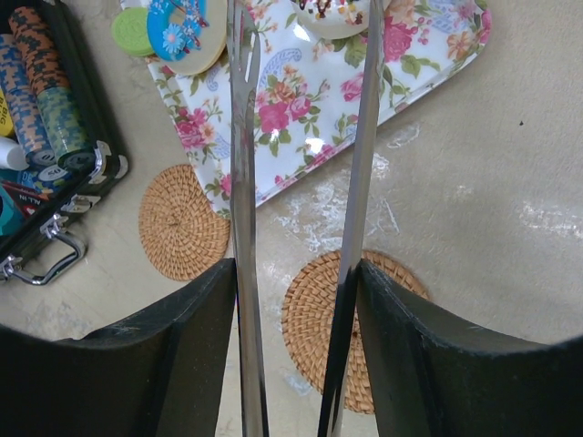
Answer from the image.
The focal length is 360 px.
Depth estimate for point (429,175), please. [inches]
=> Roughly 8 inches.
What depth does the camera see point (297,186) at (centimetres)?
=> The camera is 26 centimetres from point (297,186).
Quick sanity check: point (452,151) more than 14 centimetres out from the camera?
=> Yes.
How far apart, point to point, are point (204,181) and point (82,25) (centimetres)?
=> The distance is about 24 centimetres.
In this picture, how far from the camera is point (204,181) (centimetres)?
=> 28 centimetres, roughly.
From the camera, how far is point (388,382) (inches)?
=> 4 inches from the camera.
